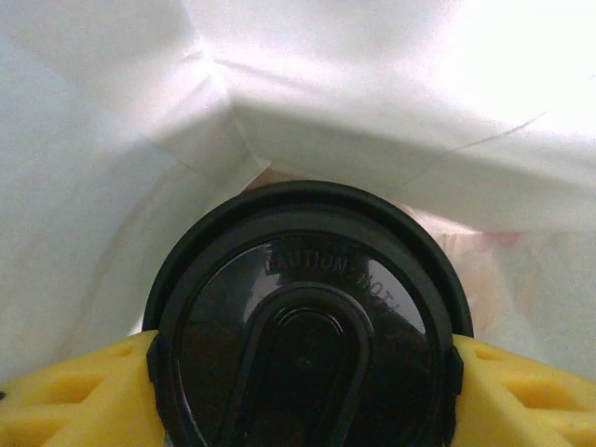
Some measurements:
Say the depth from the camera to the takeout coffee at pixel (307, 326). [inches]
In this image, the depth of the takeout coffee at pixel (307, 326) is roughly 3.2 in.
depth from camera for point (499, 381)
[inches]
Along the camera's viewing axis, point (499, 381) is 2.6 in out.
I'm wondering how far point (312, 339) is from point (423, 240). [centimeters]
From point (423, 240) to point (312, 339) it is 3.7 cm.
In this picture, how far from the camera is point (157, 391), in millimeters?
The range from the camera to point (157, 391) is 84 mm.
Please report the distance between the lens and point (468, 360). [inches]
The range from the camera to point (468, 360) is 3.0 in.
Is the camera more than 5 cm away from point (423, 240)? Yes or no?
yes
